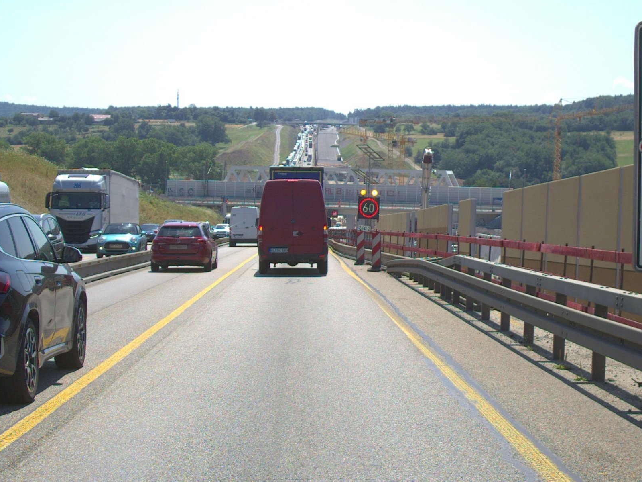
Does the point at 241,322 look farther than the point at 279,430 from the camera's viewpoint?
Yes

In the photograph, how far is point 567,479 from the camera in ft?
27.0

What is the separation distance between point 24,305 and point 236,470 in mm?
2657

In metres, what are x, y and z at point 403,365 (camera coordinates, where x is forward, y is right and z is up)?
(14.64, 0.88, -1.31)

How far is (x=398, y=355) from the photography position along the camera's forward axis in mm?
15660

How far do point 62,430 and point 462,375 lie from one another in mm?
5069

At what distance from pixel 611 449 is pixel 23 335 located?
14.6 feet

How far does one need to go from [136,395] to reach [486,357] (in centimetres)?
498

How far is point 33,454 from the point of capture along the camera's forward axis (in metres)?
8.87

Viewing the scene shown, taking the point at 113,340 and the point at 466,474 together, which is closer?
the point at 466,474

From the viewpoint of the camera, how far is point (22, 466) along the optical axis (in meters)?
8.38

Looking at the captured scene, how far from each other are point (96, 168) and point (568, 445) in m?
60.3

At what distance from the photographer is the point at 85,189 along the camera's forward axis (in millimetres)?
65613

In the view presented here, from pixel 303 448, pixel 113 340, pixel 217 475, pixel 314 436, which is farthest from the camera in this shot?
pixel 113 340

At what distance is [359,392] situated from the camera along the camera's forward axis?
12.3m

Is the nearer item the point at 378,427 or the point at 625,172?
the point at 378,427

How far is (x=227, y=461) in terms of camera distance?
8676 millimetres

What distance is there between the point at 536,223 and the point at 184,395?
1463 inches

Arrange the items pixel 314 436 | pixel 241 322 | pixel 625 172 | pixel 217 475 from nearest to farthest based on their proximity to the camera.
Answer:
pixel 217 475, pixel 314 436, pixel 241 322, pixel 625 172

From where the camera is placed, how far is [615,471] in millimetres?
8466

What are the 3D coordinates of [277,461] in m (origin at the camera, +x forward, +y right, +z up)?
(8.75, -0.28, -1.39)

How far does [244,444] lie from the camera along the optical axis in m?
9.33

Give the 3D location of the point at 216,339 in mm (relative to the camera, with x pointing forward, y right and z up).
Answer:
(17285, -1319, -1230)
